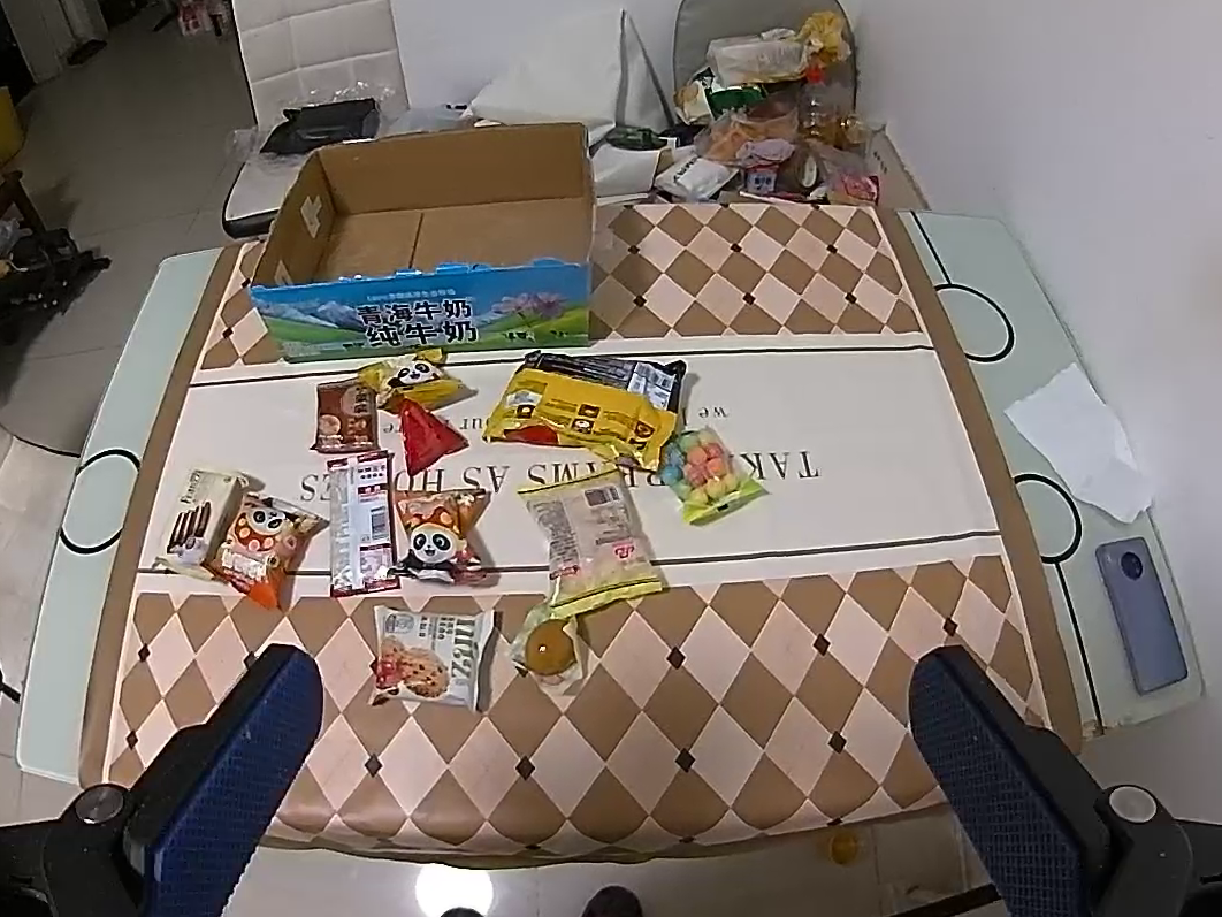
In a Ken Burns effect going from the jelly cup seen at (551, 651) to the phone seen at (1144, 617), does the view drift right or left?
right
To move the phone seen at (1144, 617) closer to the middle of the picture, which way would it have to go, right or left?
left
